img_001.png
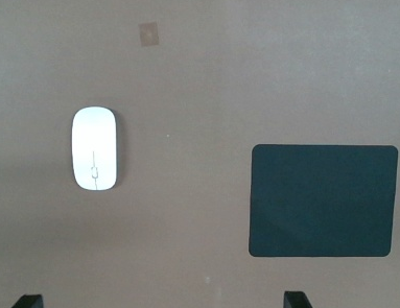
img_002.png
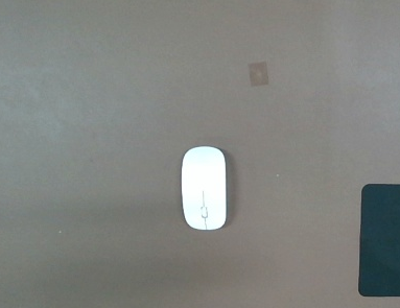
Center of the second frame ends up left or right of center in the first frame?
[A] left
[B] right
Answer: A
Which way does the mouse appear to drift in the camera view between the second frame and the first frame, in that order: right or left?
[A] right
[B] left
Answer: B
